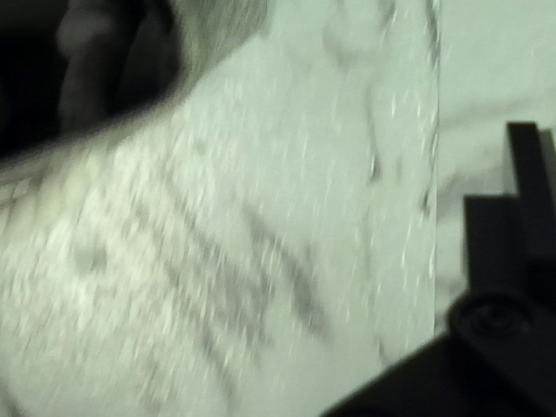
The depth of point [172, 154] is 40.8 centimetres.
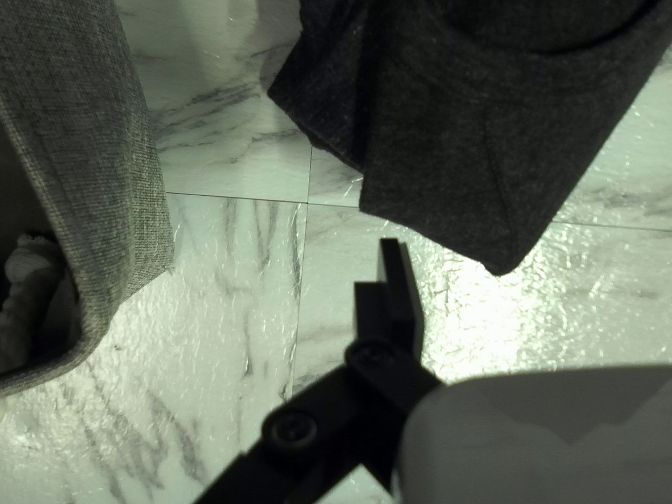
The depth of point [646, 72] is 26.4 centimetres.
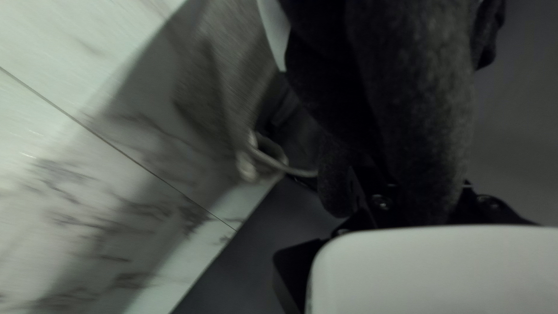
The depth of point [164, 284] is 46.7 centimetres.
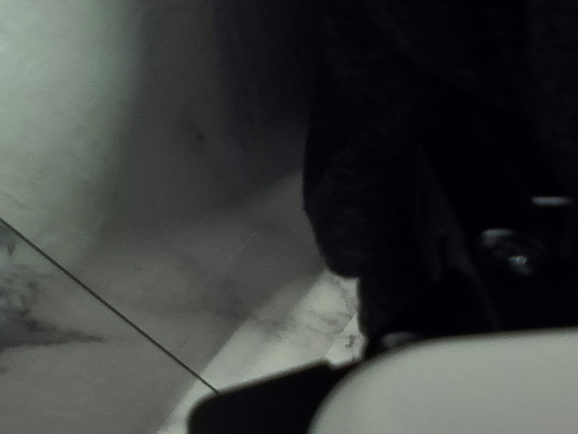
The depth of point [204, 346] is 24.5 centimetres.
